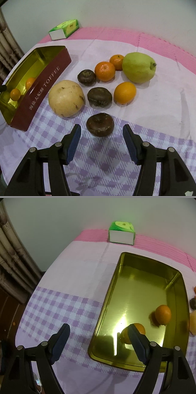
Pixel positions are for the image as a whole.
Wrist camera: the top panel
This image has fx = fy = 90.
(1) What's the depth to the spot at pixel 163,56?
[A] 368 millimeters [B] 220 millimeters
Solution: B
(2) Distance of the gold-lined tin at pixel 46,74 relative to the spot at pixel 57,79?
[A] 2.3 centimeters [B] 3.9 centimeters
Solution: B
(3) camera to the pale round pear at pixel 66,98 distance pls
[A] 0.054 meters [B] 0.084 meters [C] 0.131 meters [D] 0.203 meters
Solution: C
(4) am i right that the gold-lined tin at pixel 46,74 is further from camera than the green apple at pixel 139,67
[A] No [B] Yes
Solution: B
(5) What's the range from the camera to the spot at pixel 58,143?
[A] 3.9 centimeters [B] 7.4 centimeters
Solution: B
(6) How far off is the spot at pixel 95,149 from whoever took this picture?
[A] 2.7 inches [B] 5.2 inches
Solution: B
